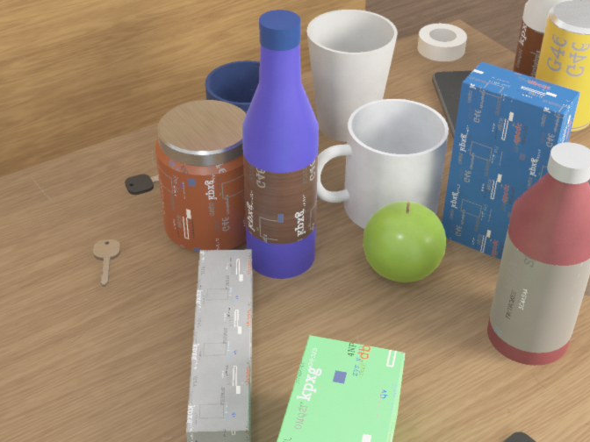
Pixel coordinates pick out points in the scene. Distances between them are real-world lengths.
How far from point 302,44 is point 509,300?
698 millimetres

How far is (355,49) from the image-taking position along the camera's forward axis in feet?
3.108

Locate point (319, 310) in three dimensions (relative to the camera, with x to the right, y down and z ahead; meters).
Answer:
(0.020, 0.074, 0.761)

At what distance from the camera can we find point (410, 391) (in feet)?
2.289

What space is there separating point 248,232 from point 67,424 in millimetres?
215

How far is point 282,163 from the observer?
70.9 centimetres

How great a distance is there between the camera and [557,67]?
912 millimetres

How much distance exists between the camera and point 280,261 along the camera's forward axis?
0.777 m

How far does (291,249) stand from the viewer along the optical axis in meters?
0.769

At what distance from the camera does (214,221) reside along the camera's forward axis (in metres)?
0.783

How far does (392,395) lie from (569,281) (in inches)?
6.31

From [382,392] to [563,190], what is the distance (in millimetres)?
185

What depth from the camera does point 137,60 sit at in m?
1.157

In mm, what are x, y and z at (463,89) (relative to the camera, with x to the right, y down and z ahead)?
(134, -105, 729)

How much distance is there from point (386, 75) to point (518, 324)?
1.039 ft

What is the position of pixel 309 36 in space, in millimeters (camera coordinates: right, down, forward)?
(14, -178, 886)

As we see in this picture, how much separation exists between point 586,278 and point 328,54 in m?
0.335

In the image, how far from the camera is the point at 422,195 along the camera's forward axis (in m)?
0.810
